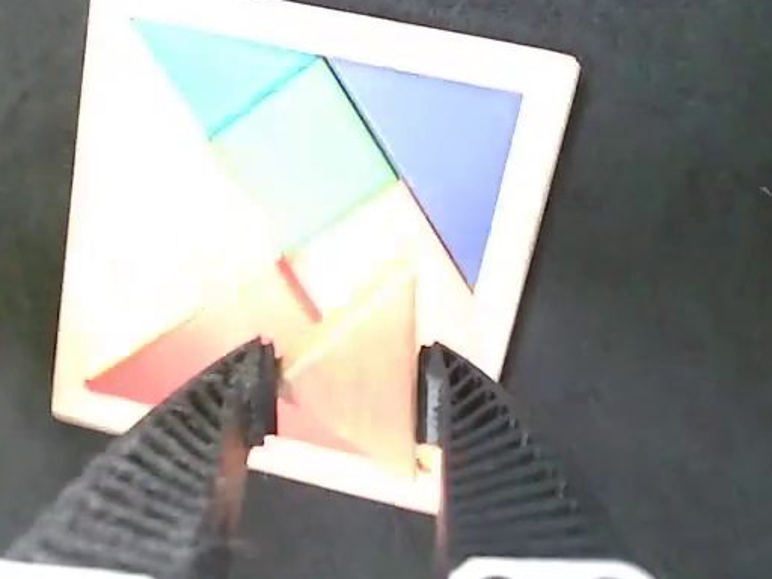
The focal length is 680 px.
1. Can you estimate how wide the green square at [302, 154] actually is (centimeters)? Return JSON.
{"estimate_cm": 3.6}
